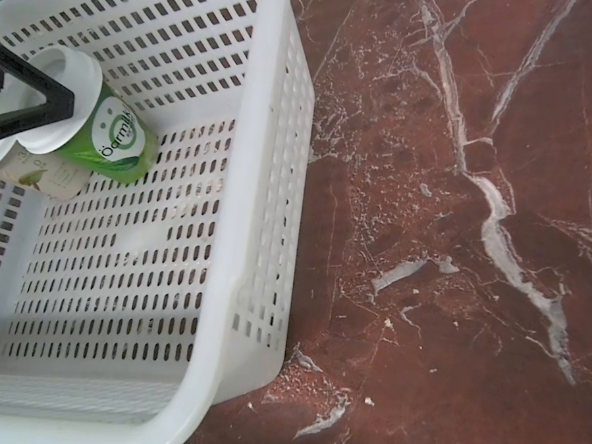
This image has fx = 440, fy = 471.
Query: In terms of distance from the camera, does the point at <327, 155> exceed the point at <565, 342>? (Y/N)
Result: Y
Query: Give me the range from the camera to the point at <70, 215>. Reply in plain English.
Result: The camera is separated from the point at <70, 215> by 41.2cm.
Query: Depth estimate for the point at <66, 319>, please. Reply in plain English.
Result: The point at <66, 319> is at a depth of 36.4cm.
